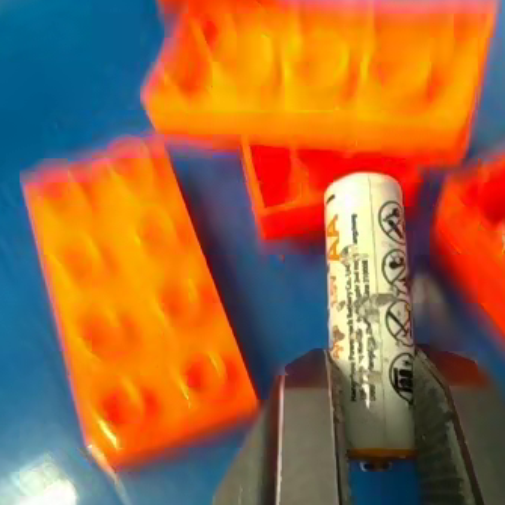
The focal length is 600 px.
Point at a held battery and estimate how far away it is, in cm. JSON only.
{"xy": [371, 318], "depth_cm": 9.8}
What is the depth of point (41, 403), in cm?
11.8
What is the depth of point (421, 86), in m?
0.11
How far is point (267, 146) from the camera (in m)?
0.13
